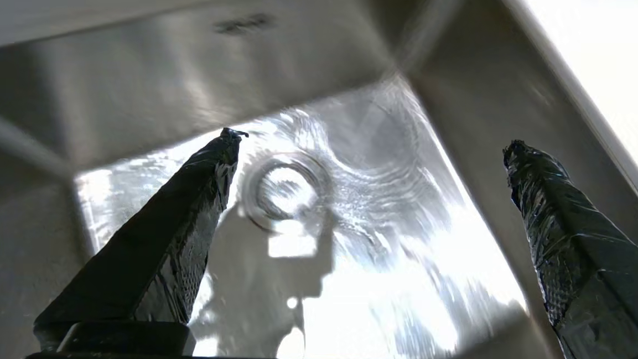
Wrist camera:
| distance camera to the spot at pixel [216, 313] | 16.2 inches |
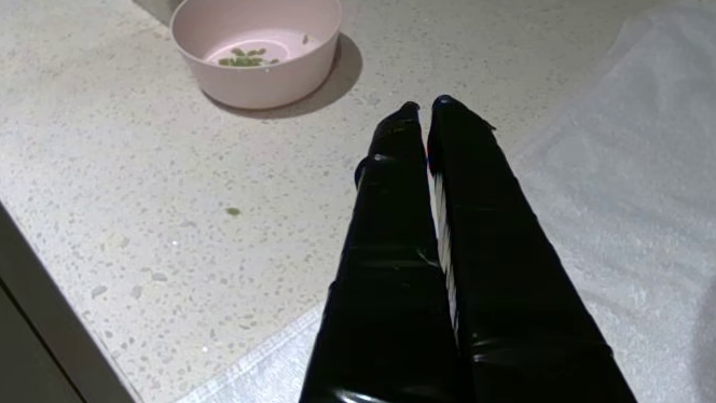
| distance camera to the white bench at [115, 120] | 19.0 inches |
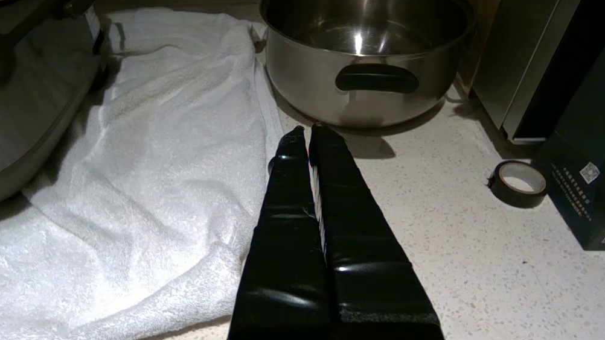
| distance camera to the spot at pixel [547, 321] | 13.0 inches |
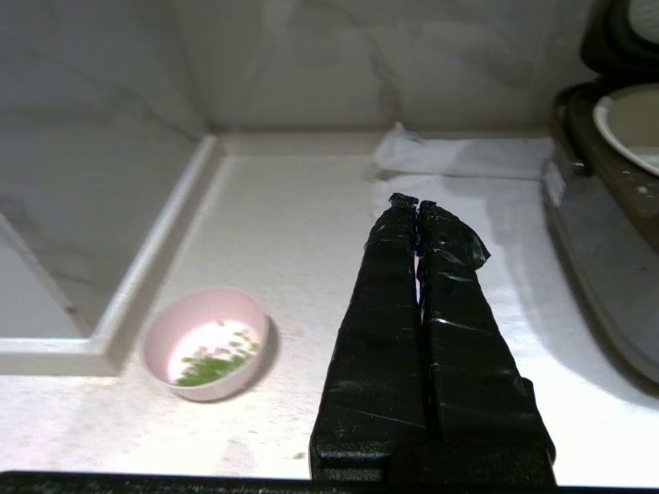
| distance camera to the spot at pixel [376, 112] | 27.6 inches |
